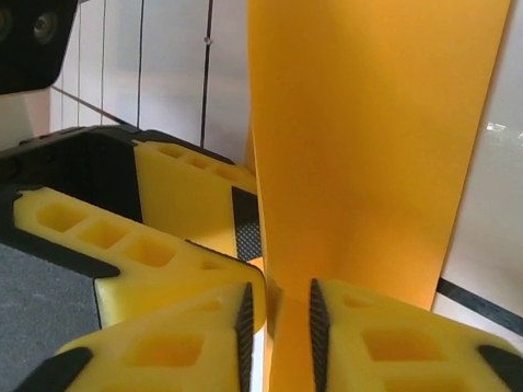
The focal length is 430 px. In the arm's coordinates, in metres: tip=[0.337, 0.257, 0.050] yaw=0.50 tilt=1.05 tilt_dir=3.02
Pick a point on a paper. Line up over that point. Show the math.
Paper: pixel (369, 79)
Where the gripper would land: (398, 276)
Error right in the image ≈ -0.005 m
Error up in the image ≈ 0.053 m
Image right, in the arm's axes = (cos(yaw), sin(yaw)) = (cos(0.50), sin(0.50)) = (0.878, 0.479)
Image up, in the arm's axes = (-sin(yaw), cos(yaw)) = (-0.479, 0.878)
Move = error right × image right + error up × image up = -0.005 × (0.878, 0.479) + 0.053 × (-0.479, 0.878) = (-0.030, 0.044) m
Target = tip + move = (0.337, 0.257) + (-0.030, 0.044) = (0.307, 0.301) m
Length of the move = √((-0.030)² + 0.044²) = 0.053 m
Lined up to begin with (within 0.02 m)? 0.053 ≥ 0.02, so no
